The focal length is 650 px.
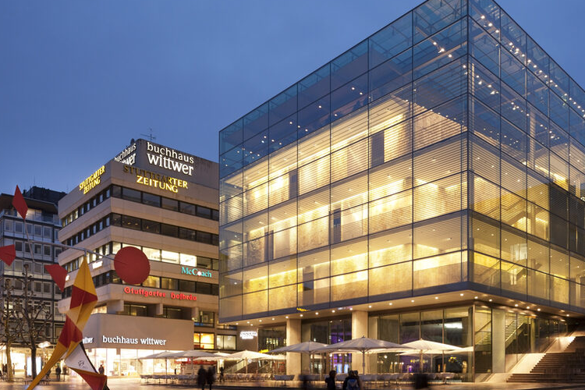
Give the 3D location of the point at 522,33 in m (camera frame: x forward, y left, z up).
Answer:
(42.70, -15.40, 10.77)

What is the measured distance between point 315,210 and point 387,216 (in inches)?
276

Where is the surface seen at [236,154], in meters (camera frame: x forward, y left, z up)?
(54.68, 4.68, 3.45)

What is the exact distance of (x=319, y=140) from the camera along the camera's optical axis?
4605 centimetres

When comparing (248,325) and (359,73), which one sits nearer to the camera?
(359,73)

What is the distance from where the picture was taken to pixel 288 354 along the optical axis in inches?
1939

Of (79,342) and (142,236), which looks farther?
(142,236)

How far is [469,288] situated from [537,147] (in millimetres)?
13448

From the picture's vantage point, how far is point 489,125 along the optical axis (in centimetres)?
3798

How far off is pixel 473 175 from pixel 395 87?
8285mm

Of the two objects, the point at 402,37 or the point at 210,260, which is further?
the point at 210,260

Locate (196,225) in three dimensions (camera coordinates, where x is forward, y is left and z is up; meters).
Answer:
(78.24, 11.43, -3.59)

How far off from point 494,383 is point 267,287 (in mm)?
18614

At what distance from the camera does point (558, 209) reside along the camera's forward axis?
4347 centimetres

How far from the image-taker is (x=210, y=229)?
261 feet

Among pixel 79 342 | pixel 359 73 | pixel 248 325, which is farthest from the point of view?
pixel 248 325

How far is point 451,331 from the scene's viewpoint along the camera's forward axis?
3901 cm

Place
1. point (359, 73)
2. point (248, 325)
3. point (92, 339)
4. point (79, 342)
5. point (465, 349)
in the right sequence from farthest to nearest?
point (92, 339) > point (248, 325) > point (359, 73) > point (465, 349) > point (79, 342)

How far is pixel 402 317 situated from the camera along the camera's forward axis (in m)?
42.3

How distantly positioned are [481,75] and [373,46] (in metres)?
8.14

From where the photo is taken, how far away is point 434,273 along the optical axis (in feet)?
120

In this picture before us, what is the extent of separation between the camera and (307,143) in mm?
47113

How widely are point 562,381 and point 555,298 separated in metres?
7.67
